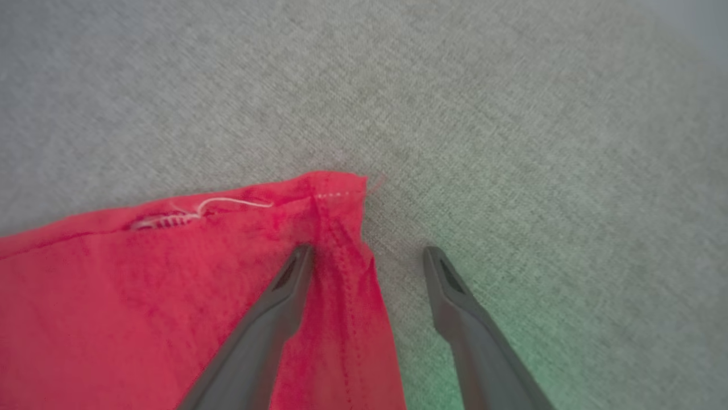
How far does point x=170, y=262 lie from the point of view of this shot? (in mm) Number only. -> 97
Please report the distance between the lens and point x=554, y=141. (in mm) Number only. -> 103
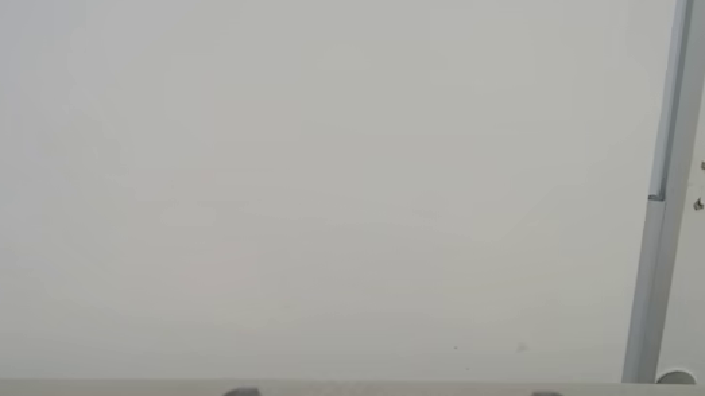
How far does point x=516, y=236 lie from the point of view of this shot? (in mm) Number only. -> 594
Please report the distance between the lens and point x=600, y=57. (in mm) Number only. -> 561
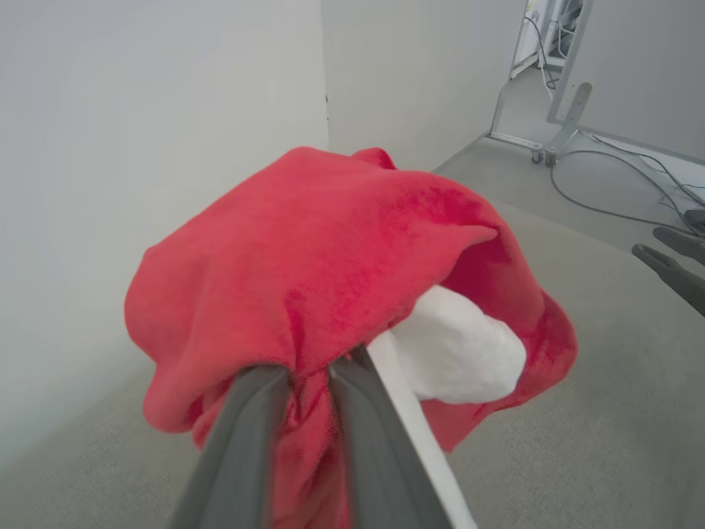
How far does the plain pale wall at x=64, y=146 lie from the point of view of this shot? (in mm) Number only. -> 337
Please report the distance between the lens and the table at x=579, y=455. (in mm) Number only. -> 347
